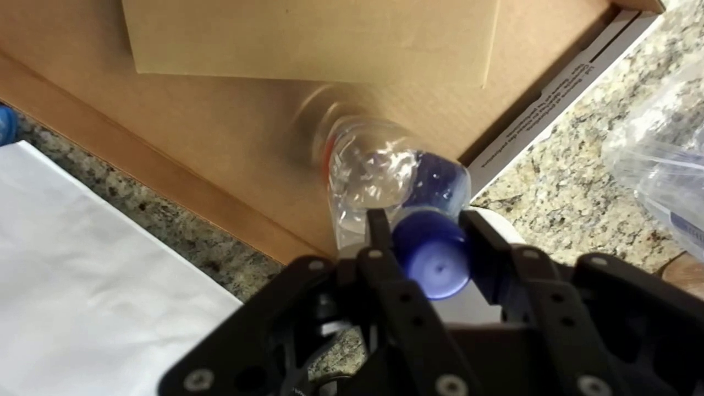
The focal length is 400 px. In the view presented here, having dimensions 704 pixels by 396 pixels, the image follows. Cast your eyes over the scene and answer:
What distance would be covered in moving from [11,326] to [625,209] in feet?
1.597

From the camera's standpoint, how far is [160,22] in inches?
9.91

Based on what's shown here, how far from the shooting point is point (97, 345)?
21.6cm

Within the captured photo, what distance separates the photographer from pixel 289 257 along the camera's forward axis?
1.130 ft

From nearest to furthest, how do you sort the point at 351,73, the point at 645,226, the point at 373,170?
the point at 373,170 → the point at 351,73 → the point at 645,226

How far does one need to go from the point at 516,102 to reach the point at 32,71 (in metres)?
0.362

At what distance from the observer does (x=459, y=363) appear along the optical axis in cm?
7.4

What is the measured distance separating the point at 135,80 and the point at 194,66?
61 millimetres

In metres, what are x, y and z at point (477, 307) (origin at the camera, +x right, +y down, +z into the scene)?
(0.086, 0.076, 0.282)

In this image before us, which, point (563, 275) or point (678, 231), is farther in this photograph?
point (678, 231)

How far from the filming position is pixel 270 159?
1.087ft

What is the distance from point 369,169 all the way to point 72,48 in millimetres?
231

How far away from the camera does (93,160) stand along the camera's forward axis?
31.9 centimetres

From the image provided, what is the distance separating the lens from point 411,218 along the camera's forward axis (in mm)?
164

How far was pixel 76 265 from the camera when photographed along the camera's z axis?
0.240 m

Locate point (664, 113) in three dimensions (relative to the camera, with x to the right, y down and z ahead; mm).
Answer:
(273, -75, 356)

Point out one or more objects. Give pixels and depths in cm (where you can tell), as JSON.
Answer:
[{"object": "tan cardboard tray", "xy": [209, 132], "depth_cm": 31.5}, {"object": "slim clear plastic bottle", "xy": [379, 165]}]

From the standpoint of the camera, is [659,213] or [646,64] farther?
[659,213]
